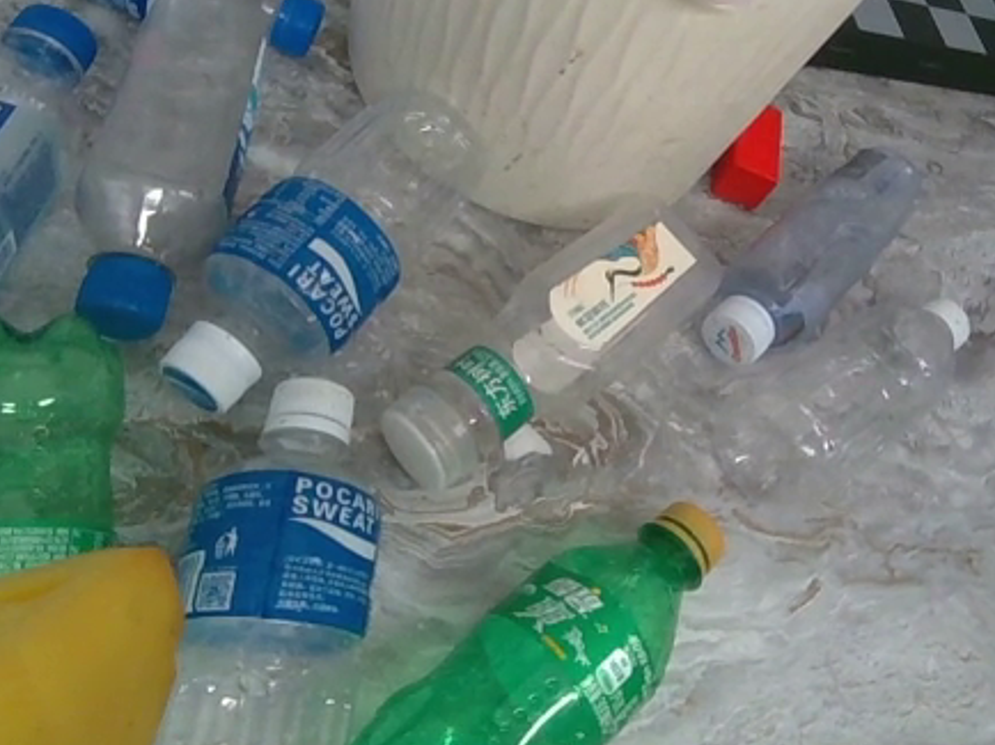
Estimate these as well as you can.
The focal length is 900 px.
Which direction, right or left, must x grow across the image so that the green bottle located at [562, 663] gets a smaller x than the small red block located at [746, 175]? right
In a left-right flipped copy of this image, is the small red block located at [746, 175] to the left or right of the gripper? left
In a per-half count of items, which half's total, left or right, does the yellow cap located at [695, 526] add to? right
